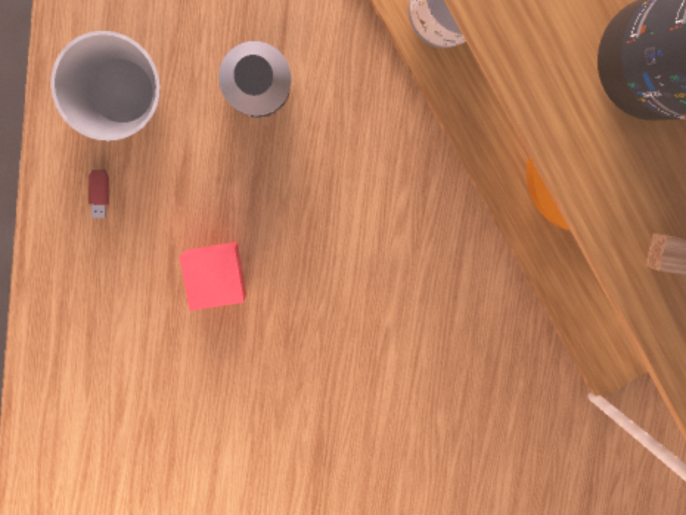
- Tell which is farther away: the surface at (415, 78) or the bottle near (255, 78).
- the surface at (415, 78)
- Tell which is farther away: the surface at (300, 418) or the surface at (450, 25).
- the surface at (300, 418)
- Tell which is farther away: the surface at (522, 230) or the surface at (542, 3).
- the surface at (522, 230)
